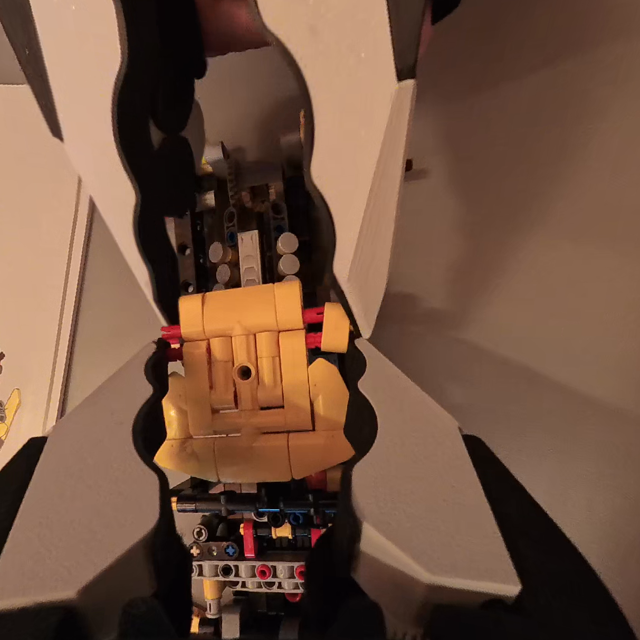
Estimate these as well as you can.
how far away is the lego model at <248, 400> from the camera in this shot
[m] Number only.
0.130

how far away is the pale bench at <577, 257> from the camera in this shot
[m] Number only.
0.193

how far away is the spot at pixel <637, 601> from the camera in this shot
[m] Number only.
0.172

